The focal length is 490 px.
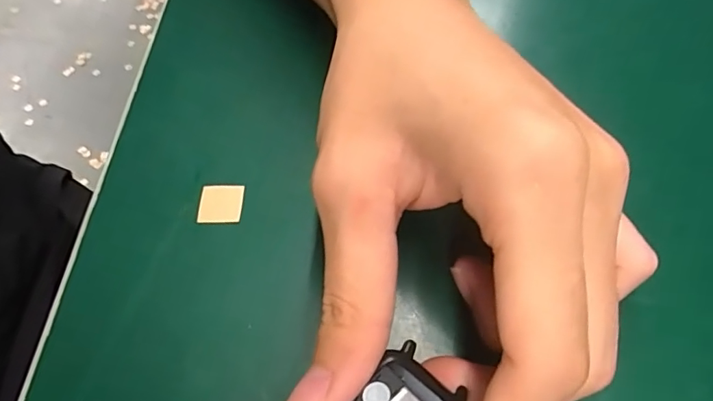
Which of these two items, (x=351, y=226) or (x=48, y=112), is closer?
(x=351, y=226)

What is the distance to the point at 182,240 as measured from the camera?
0.179 m

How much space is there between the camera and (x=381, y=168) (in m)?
0.132

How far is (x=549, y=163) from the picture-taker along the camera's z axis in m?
0.105

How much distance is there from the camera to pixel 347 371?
12.1 cm

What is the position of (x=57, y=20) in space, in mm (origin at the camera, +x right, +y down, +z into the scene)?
(-759, -459, 1298)

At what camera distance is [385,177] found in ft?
0.433

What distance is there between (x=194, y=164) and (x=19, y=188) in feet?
0.850

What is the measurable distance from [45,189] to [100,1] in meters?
1.126

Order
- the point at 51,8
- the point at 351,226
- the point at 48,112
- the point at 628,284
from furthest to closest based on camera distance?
the point at 51,8 > the point at 48,112 > the point at 628,284 > the point at 351,226

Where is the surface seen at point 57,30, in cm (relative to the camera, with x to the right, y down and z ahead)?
(-75.1, -42.8, 128.2)

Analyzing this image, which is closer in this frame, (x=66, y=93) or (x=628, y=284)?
(x=628, y=284)

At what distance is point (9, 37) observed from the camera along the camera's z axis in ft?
4.156

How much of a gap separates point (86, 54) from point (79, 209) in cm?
99.3

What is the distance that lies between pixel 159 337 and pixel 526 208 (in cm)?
12.5

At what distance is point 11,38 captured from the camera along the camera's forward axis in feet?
4.156

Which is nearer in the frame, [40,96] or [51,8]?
[40,96]

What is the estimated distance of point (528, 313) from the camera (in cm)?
10.9

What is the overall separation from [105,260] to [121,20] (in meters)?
1.316

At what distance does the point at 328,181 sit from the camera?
0.435 feet

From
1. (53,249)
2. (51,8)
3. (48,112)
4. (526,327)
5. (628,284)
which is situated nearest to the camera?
(526,327)

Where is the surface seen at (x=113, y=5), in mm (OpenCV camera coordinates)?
(-621, -499, 1300)
